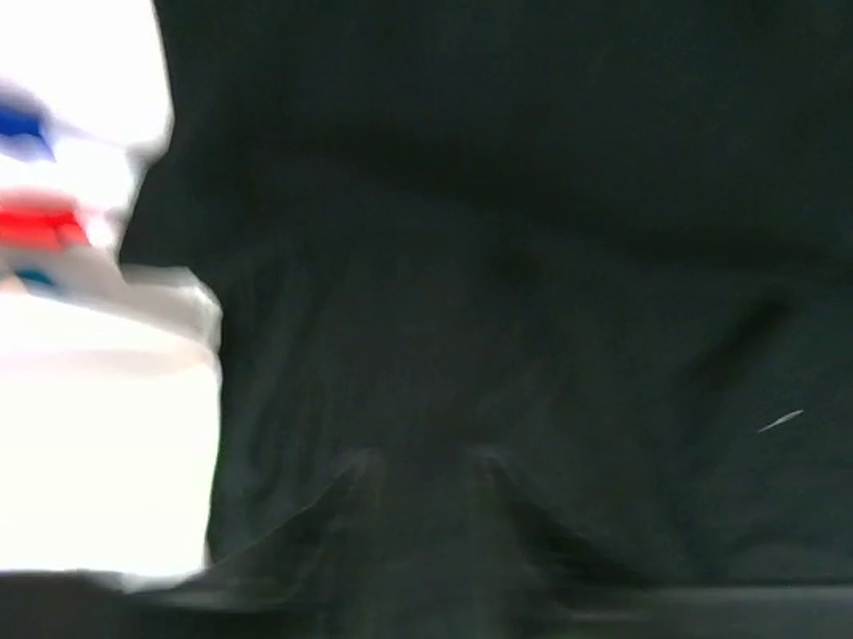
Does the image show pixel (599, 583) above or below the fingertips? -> Pixel (599, 583) appears below the fingertips in the image.
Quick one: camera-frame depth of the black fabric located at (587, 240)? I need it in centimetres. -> It's roughly 18.7 cm from the lens.
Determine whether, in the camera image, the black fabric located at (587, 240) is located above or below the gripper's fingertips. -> The black fabric located at (587, 240) appears above the gripper's fingertips in the camera image.
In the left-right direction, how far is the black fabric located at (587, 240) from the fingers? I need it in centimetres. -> 4.9 cm to the right or so.
